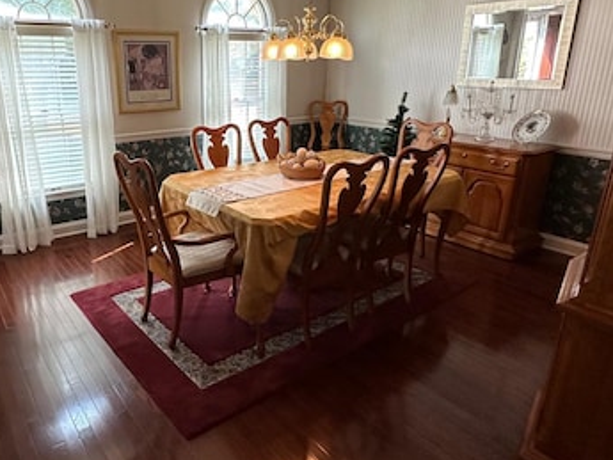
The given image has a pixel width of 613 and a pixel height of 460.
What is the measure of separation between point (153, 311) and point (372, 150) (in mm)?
3216

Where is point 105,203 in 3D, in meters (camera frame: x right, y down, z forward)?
(-1.82, -0.24, 3.82)

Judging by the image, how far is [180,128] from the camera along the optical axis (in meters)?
4.22

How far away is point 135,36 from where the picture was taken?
11.9ft

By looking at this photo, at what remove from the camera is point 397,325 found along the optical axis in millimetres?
2846

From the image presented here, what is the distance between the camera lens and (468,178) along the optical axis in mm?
3972

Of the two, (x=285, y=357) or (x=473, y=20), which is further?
(x=473, y=20)

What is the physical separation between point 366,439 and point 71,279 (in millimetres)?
2237

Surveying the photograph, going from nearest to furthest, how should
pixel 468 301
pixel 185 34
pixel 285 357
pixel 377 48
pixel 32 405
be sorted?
pixel 32 405
pixel 285 357
pixel 468 301
pixel 185 34
pixel 377 48

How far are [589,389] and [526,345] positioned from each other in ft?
3.38

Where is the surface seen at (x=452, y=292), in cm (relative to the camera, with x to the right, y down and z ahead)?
(90, 39, 331)

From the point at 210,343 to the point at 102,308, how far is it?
0.81 meters

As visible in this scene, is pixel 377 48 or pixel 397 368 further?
pixel 377 48

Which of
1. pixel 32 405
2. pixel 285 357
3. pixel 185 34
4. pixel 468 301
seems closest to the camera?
pixel 32 405

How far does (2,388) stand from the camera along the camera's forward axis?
6.53ft

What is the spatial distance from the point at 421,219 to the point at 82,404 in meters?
2.12

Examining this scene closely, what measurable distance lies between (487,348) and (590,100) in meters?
2.17

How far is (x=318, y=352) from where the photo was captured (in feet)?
8.24

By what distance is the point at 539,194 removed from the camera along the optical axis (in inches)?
156

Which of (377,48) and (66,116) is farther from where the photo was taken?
(377,48)

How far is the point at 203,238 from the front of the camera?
229cm

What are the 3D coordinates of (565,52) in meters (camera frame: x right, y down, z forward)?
(1.84, -1.33, 3.73)

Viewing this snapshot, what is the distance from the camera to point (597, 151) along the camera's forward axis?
149 inches
